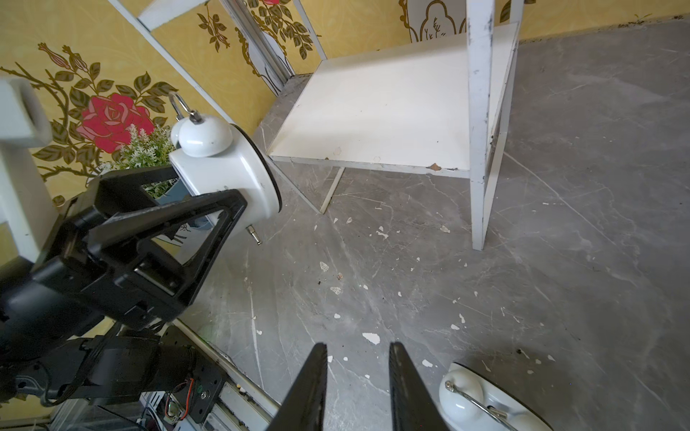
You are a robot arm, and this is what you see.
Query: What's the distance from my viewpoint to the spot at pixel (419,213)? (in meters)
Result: ~0.40 m
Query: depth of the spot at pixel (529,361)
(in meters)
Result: ~0.26 m
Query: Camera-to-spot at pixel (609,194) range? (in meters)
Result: ~0.31 m
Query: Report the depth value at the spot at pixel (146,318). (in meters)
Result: ~0.15 m
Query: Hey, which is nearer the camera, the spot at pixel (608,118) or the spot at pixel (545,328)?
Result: the spot at pixel (545,328)
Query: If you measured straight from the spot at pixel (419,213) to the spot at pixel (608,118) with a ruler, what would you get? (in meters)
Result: ~0.30 m
